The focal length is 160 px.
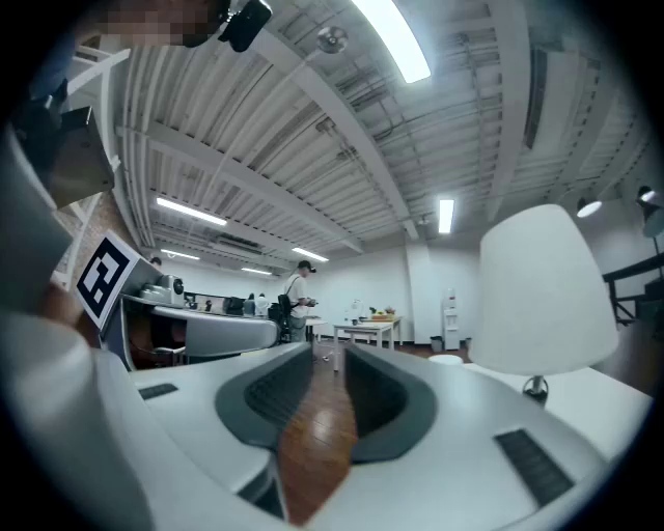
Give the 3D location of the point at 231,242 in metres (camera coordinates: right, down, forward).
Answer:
(-2.533, -0.545, 3.623)

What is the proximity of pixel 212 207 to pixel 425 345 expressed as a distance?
5.188m

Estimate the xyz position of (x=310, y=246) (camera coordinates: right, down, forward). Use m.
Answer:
(-0.592, -0.512, 4.643)

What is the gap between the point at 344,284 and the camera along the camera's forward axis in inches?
171.97

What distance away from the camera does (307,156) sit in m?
1.760

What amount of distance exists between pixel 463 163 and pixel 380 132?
1346 mm

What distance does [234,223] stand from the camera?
3067mm

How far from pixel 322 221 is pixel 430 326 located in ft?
10.095

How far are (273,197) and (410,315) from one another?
3585 millimetres

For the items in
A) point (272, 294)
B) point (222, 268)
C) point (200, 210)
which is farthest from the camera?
point (272, 294)

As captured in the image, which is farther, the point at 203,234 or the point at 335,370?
the point at 203,234

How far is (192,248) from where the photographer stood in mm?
3688

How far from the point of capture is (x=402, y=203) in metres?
2.211

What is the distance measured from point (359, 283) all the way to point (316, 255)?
4.491 feet

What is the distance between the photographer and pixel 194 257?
3.604 meters

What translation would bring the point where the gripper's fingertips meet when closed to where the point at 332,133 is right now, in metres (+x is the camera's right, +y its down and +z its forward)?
(0.030, -1.503, 1.342)

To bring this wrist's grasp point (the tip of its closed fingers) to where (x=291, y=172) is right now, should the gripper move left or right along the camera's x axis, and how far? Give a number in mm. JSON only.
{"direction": "left", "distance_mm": 555}

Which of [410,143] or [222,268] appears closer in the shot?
[410,143]

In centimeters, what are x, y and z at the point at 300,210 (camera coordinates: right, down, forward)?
(-50.9, -90.3, 254.3)

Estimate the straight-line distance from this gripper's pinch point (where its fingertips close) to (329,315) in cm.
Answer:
456.5

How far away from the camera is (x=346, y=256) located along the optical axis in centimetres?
454.7

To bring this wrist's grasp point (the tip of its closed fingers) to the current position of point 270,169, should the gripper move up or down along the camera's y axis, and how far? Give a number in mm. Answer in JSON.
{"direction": "up", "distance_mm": 1370}

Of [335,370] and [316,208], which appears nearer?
[335,370]

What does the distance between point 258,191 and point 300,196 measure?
0.747 meters

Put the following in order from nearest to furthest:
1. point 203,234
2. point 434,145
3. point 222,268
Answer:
point 434,145, point 203,234, point 222,268

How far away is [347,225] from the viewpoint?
3509 mm

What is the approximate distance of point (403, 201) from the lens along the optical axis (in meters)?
2.159
